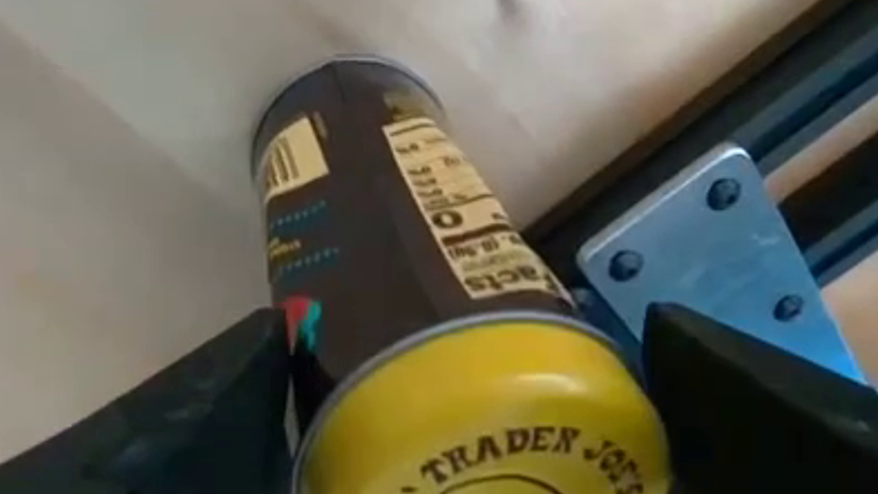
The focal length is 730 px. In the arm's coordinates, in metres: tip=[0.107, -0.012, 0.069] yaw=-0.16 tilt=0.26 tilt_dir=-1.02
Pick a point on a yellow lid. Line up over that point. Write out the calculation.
Yellow lid: pixel (485, 479)
Going straight down, the gripper lands at: (371, 123)
Offset right in the image: about -0.003 m
Offset up in the image: about 0.004 m
Image right, in the arm's axes = (cos(yaw), sin(yaw)) = (cos(-0.16), sin(-0.16)) = (0.987, -0.159)
Image up, in the arm's axes = (-sin(yaw), cos(yaw)) = (0.159, 0.987)
Move = offset right * image right + offset up * image up = -0.003 * (0.987, -0.159) + 0.004 * (0.159, 0.987) = (-0.002, 0.004) m
New position = tip + move = (0.107, -0.012) + (-0.002, 0.004) = (0.105, -0.008) m
Distance to move = sqrt((-0.002)^2 + 0.004^2) = 0.004 m
Lined up to begin with (within 0.02 m)? 0.004 < 0.02, so yes
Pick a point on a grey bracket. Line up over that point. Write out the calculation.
Grey bracket: pixel (698, 251)
Going straight down, the gripper lands at: (371, 123)
Offset right in the image: about 0.086 m
Offset up in the image: about -0.035 m
Image right, in the arm's axes = (cos(yaw), sin(yaw)) = (cos(-0.16), sin(-0.16)) = (0.987, -0.159)
Image up, in the arm's axes = (-sin(yaw), cos(yaw)) = (0.159, 0.987)
Move = offset right * image right + offset up * image up = 0.086 * (0.987, -0.159) + (-0.035) * (0.159, 0.987) = (0.079, -0.048) m
New position = tip + move = (0.107, -0.012) + (0.079, -0.048) = (0.186, -0.060) m
Distance to move = sqrt(0.079^2 + (-0.048)^2) = 0.092 m
Lined up to begin with (within 0.02 m)? 0.092 >= 0.02, so no
